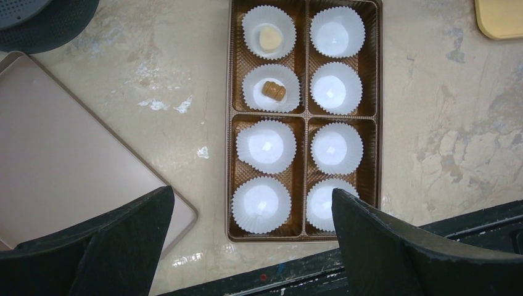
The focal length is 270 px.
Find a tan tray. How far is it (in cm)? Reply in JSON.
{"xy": [308, 118], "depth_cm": 33.9}
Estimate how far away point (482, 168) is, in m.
0.419
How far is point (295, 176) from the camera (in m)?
0.361
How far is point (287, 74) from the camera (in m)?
0.357
